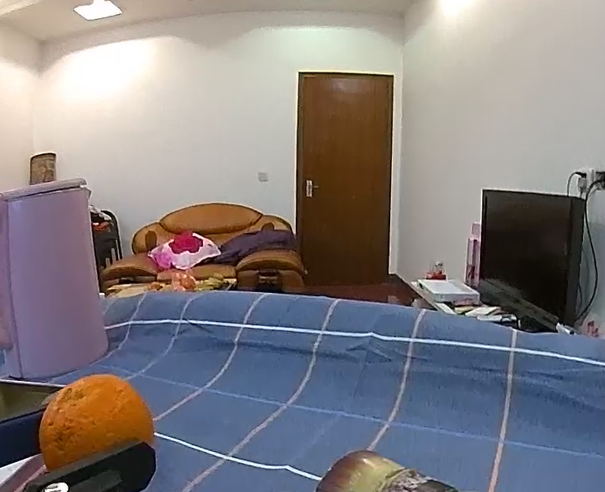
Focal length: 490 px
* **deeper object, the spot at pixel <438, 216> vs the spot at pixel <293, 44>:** The spot at pixel <293, 44>.
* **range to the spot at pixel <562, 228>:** 1.49 m.
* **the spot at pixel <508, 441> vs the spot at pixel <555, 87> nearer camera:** The spot at pixel <508, 441>.
